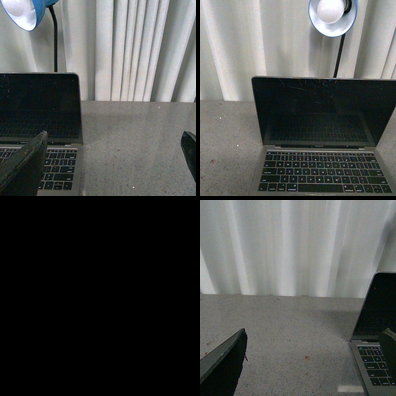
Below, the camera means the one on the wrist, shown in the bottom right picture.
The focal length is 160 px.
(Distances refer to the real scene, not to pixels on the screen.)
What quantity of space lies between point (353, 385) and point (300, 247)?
16.55 inches

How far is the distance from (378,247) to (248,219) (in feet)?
1.393

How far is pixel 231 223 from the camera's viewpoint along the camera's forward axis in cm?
49.4

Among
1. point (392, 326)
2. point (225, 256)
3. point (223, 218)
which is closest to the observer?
point (392, 326)

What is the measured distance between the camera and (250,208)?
48.0 cm

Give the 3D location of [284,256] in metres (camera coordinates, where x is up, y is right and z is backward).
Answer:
(0.140, -0.044, -0.548)

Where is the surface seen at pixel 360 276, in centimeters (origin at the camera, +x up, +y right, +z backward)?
(8.1, 23.1, -60.0)

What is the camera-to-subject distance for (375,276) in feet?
1.011

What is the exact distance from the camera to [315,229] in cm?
51.0

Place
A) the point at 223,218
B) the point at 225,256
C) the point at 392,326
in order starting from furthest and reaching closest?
the point at 225,256, the point at 223,218, the point at 392,326

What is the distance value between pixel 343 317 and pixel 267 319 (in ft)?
0.805

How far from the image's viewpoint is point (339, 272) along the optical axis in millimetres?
594

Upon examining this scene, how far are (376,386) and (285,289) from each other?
1.377 ft

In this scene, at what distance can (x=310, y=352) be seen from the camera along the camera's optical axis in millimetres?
400

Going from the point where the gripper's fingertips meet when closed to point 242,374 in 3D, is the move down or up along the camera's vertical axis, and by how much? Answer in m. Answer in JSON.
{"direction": "down", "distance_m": 0.138}

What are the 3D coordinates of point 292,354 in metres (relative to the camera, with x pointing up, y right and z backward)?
(-0.136, -0.013, -0.391)

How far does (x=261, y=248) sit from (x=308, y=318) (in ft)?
0.927

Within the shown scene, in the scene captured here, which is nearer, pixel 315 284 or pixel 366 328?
pixel 366 328

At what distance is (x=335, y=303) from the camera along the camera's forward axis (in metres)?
0.598

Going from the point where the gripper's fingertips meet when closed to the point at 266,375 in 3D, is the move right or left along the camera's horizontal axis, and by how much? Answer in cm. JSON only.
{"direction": "left", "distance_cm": 7.6}

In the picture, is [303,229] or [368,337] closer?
[368,337]

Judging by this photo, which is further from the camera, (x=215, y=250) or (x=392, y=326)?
(x=215, y=250)

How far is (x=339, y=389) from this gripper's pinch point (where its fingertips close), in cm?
28.0

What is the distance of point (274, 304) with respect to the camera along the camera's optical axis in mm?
581

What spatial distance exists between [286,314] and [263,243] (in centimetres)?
24.8

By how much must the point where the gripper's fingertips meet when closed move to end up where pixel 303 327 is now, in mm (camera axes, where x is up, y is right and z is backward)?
(-64, 7, -376)

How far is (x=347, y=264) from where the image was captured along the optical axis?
58.2 cm
